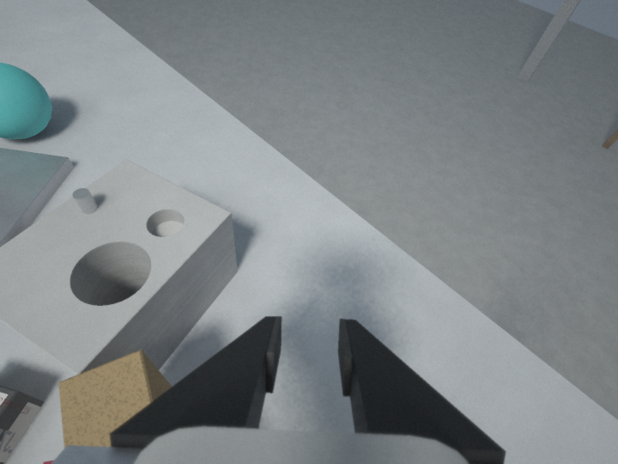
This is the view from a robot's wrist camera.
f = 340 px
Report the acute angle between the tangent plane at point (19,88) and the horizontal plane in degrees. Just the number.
52
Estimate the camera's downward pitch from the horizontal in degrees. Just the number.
52
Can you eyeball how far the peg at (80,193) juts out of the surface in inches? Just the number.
0.5
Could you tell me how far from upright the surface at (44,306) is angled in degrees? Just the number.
90
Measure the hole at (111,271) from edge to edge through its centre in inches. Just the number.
1.6
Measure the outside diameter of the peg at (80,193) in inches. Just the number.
0.3
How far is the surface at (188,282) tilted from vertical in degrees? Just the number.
0
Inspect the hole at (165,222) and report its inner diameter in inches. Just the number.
0.9
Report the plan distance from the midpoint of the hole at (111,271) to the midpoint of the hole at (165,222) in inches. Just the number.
1.6
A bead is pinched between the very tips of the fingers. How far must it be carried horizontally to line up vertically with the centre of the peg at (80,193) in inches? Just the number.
6.1
